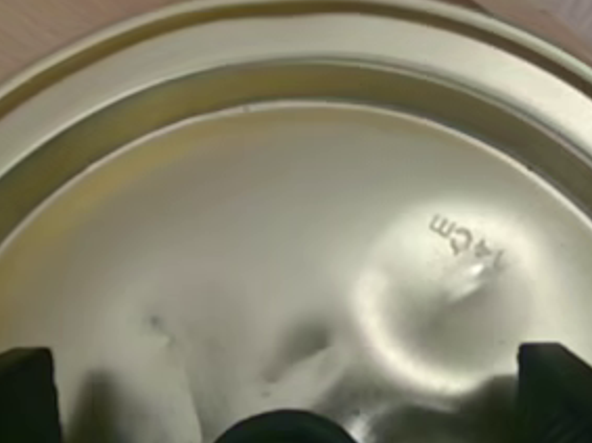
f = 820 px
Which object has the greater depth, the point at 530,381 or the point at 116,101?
point at 116,101
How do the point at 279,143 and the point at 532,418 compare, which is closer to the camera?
point at 532,418
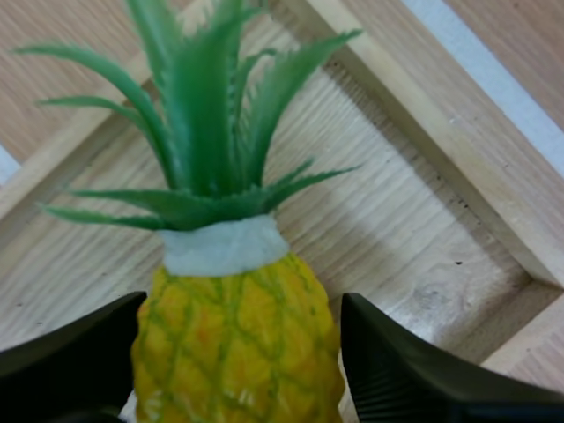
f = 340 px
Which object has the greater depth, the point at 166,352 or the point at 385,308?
point at 385,308
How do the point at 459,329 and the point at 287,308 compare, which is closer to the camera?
point at 287,308
